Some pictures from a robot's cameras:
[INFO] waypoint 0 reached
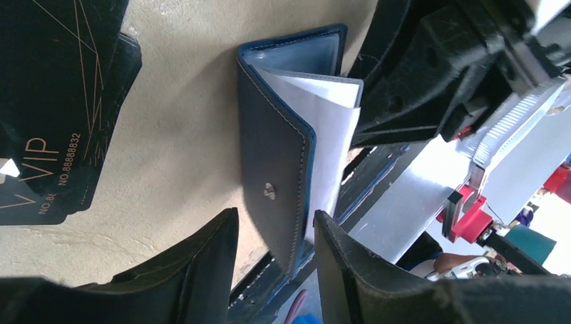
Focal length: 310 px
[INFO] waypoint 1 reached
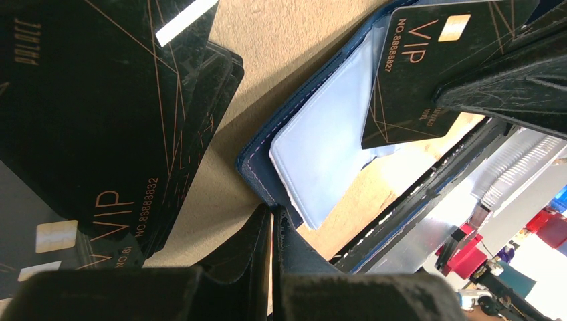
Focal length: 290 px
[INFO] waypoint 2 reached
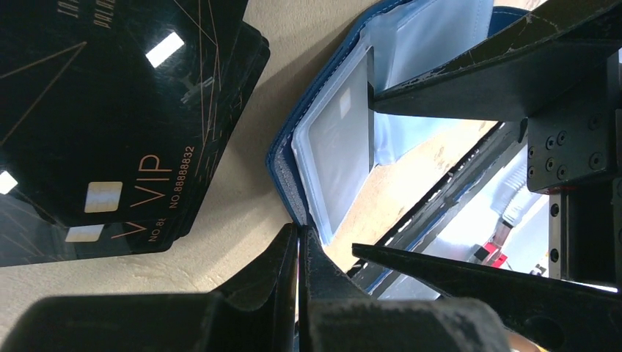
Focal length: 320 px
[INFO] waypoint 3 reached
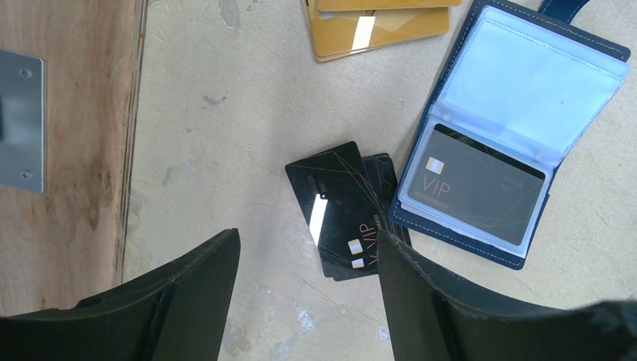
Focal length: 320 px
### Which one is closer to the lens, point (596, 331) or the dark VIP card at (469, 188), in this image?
The closer one is point (596, 331).

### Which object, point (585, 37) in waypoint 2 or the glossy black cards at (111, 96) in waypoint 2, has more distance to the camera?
Point (585, 37) in waypoint 2 is further away.

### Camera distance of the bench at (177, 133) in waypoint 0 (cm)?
Approximately 16.4 centimeters.

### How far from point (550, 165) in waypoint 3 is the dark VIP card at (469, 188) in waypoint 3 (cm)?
6.0 centimeters

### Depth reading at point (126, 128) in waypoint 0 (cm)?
Close to 14.4 centimeters.

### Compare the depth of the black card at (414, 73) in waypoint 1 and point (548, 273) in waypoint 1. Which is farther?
The more distant is point (548, 273) in waypoint 1.

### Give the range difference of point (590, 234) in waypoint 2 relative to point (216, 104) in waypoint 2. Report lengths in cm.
Close to 2.8 centimeters.

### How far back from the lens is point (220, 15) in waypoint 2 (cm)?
I'd say 8.5 centimeters.

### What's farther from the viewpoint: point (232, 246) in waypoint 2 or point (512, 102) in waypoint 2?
It's point (232, 246) in waypoint 2.

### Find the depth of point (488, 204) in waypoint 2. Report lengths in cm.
54.1 centimeters, roughly.

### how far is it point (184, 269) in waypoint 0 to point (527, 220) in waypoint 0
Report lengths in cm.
Somewhere around 303.9 centimeters.

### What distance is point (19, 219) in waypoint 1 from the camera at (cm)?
6.9 centimeters.

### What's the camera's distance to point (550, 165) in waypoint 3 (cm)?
21.9 centimeters or so.

